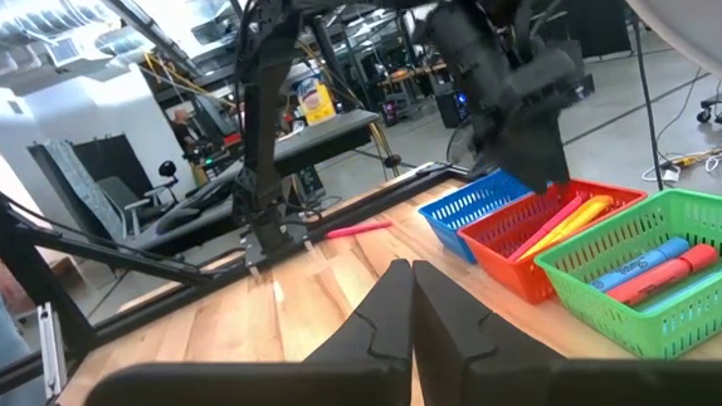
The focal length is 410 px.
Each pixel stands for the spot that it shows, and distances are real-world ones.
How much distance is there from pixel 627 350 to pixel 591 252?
3.69 inches

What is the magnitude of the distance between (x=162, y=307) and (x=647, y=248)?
0.734 metres

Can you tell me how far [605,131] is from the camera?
10.623ft

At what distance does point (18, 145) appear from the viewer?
4.714 meters

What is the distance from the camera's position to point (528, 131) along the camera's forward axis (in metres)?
0.354

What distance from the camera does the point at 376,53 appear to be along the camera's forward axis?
529.2cm

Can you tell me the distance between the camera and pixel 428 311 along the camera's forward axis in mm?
80

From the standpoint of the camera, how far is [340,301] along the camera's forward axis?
1.743 ft

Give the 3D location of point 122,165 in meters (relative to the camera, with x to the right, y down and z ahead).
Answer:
(-2.869, -0.455, 4.966)

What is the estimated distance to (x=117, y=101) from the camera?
189.68 inches

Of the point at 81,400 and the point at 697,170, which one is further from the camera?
the point at 697,170

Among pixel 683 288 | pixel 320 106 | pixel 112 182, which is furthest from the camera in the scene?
pixel 112 182

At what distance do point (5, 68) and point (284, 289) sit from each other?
5710 millimetres

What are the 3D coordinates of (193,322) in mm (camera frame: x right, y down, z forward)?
(-268, 191, 653)

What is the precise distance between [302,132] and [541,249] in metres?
1.074

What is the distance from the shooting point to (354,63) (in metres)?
5.286

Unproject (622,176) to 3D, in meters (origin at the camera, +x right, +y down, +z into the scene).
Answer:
(1.595, -0.162, 2.418)

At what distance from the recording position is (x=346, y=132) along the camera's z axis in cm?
104.4

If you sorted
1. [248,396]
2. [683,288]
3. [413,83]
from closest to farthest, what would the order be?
[248,396] → [683,288] → [413,83]

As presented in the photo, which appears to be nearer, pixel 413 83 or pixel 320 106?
pixel 320 106

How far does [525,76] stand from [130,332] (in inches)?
29.22

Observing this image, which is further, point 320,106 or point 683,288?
point 320,106

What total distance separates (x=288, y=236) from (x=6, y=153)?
552.6 centimetres
